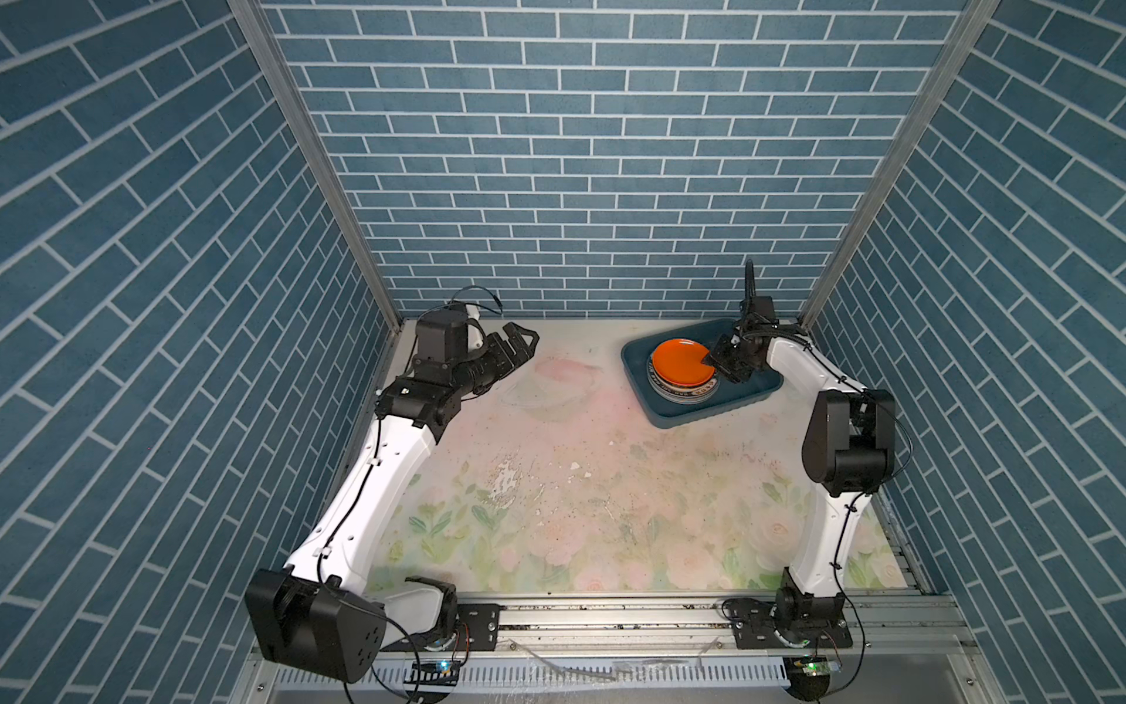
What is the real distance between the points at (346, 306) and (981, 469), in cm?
132.5
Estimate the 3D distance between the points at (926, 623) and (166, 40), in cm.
150.1
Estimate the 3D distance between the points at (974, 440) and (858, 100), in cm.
66.5
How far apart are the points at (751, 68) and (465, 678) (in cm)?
117.9
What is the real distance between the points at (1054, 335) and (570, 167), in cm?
85.9
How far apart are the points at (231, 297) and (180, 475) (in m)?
0.279
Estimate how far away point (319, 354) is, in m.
0.941
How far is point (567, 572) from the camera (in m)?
0.814
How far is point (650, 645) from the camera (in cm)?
74.2
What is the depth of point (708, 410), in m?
1.008
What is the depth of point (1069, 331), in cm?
59.1
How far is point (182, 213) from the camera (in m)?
0.613
